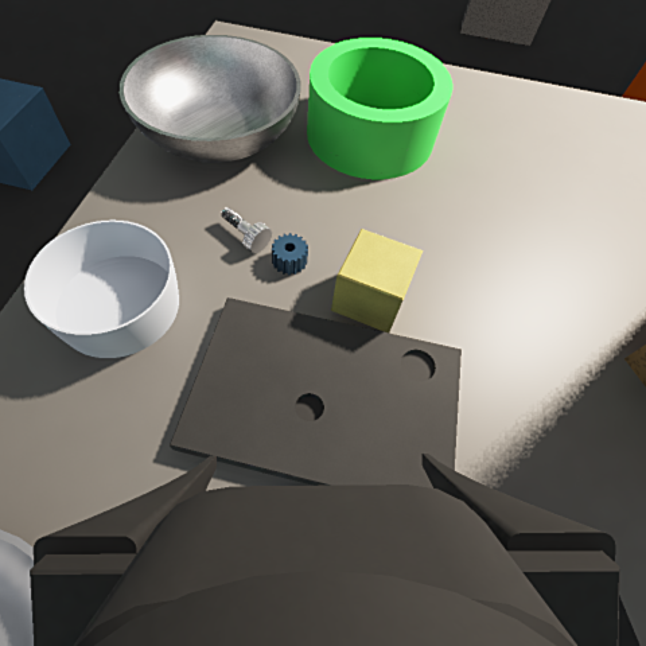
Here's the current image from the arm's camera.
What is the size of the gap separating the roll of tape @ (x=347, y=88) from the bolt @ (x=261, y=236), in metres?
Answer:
~0.08 m
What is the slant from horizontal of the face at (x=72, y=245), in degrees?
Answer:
~86 degrees
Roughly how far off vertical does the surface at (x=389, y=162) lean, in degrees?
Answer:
~0 degrees
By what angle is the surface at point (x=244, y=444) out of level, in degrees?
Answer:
~0 degrees
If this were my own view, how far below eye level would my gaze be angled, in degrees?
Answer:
~59 degrees
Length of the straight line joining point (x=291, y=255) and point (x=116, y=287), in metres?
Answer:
~0.11 m
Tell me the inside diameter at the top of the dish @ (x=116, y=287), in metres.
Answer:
~0.07 m
